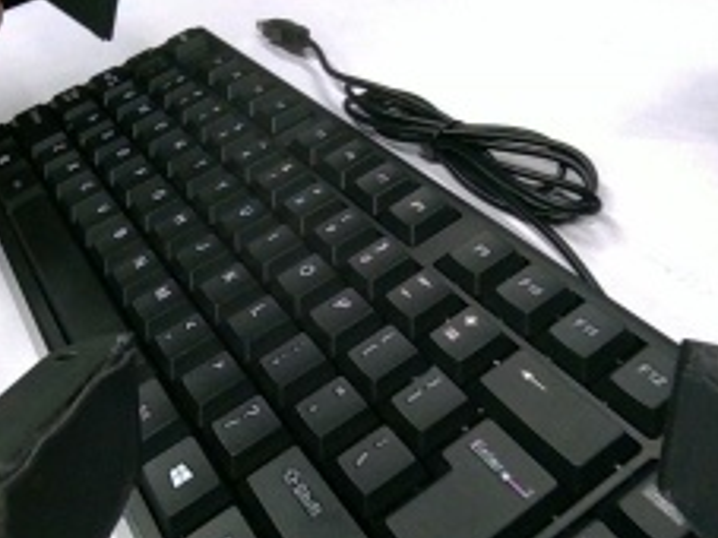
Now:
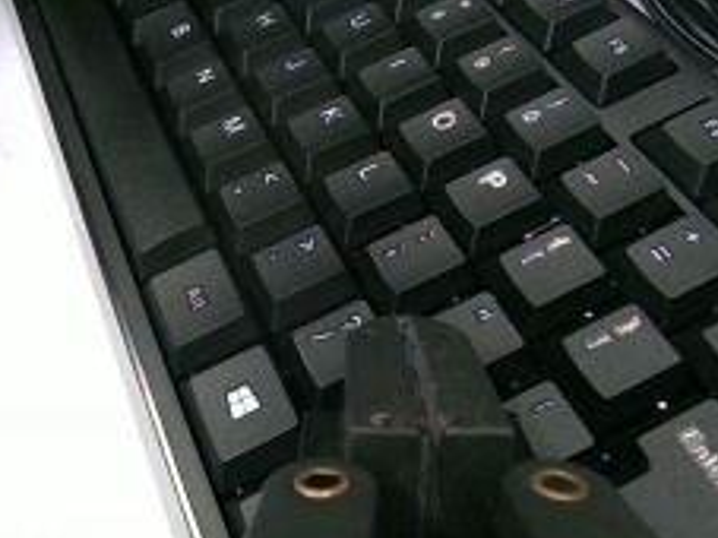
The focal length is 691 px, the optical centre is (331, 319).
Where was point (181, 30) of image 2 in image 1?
[121, 233]
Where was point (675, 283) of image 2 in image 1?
[462, 351]
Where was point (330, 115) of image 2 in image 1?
[230, 277]
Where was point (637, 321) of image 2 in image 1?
[439, 379]
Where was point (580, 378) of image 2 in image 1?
[404, 420]
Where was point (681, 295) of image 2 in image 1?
[467, 358]
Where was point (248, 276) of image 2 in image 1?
[180, 392]
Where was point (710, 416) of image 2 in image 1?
[487, 429]
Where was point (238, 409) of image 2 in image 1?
[178, 480]
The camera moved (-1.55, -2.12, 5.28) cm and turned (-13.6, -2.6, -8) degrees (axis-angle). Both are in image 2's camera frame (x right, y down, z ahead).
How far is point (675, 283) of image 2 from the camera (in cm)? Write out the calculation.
In image 1: (462, 351)
Lens distortion: small
With the camera's turn undone = (462, 351) rotated by (13.6, 2.6, 8) degrees = (503, 206)
Shift in x = 503 - 675 = -172 px
Pixels from centre = 503 - 331 = 172 px
Depth = (focal length * move right - pixels from centre * move ahead) / shift = (691 * (-1.55) - 172 * 5.28) / (-172) = (-1071.05 - 908.16) / (-172) = -1979.21 / (-172) = 11.5 cm
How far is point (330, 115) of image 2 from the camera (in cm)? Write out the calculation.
In image 1: (230, 277)
Lens distortion: small
With the camera's turn undone = (230, 277) rotated by (13.6, 2.6, 8) degrees = (277, 96)
Shift in x = 277 - 330 = -53 px
Pixels from centre = 277 - 331 = -54 px
Depth = (focal length * move right - pixels from centre * move ahead) / shift = (691 * (-1.55) - (-54) * 5.28) / (-53) = (-1071.05 - (-285.12)) / (-53) = -785.93 / (-53) = 14.8 cm
